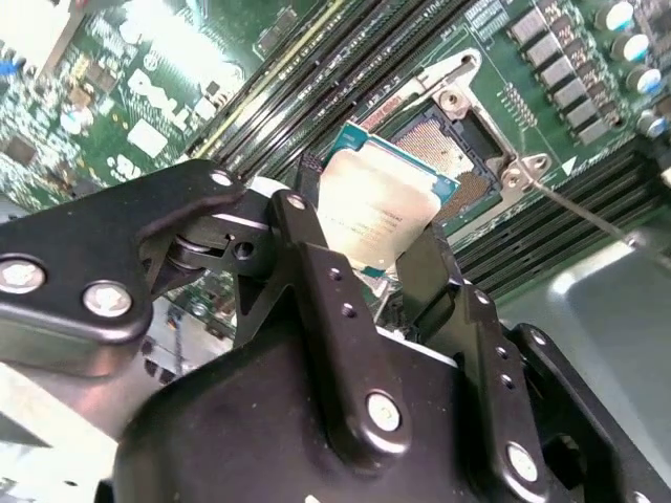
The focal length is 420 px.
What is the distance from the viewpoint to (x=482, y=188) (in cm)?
18.3

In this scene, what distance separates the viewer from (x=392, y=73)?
15.5 centimetres

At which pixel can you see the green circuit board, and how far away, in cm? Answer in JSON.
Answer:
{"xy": [136, 93], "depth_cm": 16.4}

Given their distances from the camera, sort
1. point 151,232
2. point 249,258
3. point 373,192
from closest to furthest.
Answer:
1. point 151,232
2. point 249,258
3. point 373,192

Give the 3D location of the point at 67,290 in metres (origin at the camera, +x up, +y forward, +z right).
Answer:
(-0.006, 0.059, -0.039)

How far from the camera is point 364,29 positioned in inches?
5.81

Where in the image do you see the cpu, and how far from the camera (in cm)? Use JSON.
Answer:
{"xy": [384, 195], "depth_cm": 14.2}

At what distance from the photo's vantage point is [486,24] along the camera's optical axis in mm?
147

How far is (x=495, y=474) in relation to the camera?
0.065 meters

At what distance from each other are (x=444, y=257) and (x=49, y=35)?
0.511ft

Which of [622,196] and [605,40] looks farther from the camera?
[622,196]

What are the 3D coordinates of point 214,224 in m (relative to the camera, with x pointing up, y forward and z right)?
(0.006, 0.100, -0.029)

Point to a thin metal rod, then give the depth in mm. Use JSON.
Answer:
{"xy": [582, 211], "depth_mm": 188}

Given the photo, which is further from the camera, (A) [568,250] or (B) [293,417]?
(A) [568,250]

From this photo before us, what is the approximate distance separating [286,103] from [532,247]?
0.134 metres

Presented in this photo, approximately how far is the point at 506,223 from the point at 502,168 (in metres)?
0.031

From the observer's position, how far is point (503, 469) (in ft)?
0.214

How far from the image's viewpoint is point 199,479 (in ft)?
0.160

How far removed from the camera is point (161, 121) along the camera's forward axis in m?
0.171
